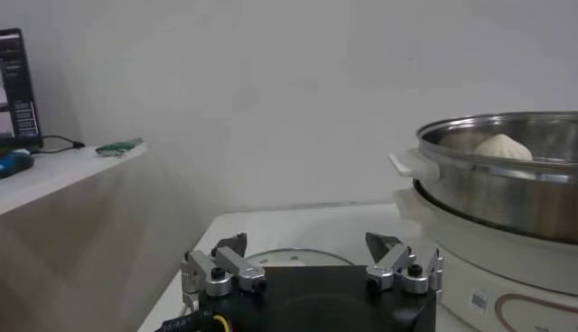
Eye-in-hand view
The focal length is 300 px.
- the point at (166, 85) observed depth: 0.691 meters.
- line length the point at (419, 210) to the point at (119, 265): 0.844 meters.
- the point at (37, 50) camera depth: 0.698 meters.
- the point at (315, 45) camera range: 0.634 meters.
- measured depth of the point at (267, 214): 0.716 meters.
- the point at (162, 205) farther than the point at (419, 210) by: 0.410 meters.
